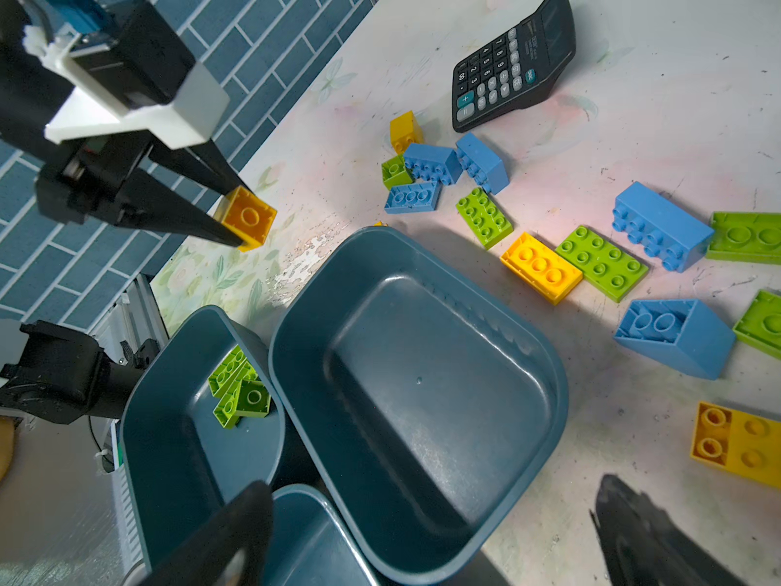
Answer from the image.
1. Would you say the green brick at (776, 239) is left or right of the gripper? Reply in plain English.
Right for the green brick at (776, 239).
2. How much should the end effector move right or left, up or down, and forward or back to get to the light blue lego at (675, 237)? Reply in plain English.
17.2 centimeters to the right, 2.6 centimeters up and 15.7 centimeters forward to reach the light blue lego at (675, 237).
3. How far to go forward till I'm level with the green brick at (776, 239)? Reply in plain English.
15.2 centimeters.
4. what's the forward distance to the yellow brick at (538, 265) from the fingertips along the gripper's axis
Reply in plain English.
Around 20.5 centimeters forward.
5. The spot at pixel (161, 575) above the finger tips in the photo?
No.
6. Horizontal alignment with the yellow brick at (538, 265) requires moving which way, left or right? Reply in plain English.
For the yellow brick at (538, 265), it's right.
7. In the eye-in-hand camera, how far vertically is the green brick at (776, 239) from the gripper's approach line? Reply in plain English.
2.7 centimeters up in the tool frame.
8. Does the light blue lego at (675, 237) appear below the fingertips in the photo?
No.
